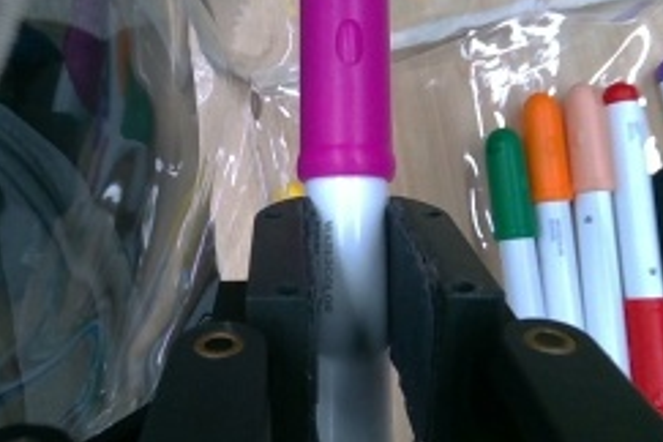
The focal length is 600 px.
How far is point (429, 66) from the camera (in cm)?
26.9
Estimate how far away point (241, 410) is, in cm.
6.2
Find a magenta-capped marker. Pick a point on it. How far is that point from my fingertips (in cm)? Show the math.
Where the fingertips would meet: at (343, 238), depth ≈ 11.2 cm
Magenta-capped marker: at (347, 148), depth ≈ 11.0 cm
Ahead = object depth − fingertip depth = 11.0 − 11.2 = -0.2 cm
Right of the fingertips ≈ 0.1 cm
Down from the fingertips ≈ -1.7 cm
Total distance = √(ahead² + right² + down²) = √((-0.2)² + 0.1² + (-1.7)²) = 1.7 cm
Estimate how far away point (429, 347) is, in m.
0.08
